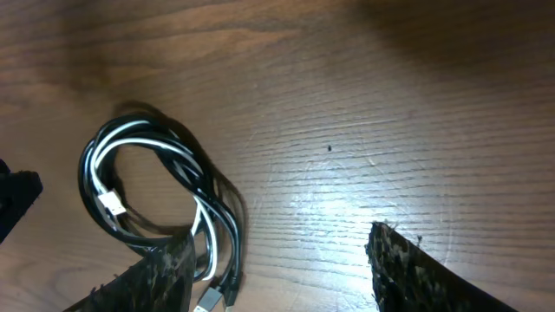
viewer distance to pixel (37, 297) (cm)	38.5
dist pixel (90, 24) to pixel (302, 184) (cm)	20.2
pixel (90, 24) range from camera (cm)	21.5
sensor-to-pixel (451, 132) distance (cm)	14.9
